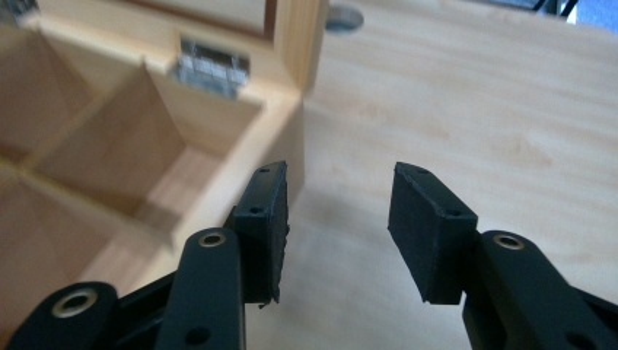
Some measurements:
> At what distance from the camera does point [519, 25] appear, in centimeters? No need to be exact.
30 cm
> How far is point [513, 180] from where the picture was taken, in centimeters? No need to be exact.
20 cm
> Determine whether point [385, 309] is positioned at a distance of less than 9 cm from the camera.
nope
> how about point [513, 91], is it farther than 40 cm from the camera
nope
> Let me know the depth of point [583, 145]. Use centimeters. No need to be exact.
22 cm
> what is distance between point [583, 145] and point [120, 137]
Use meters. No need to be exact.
0.29 m
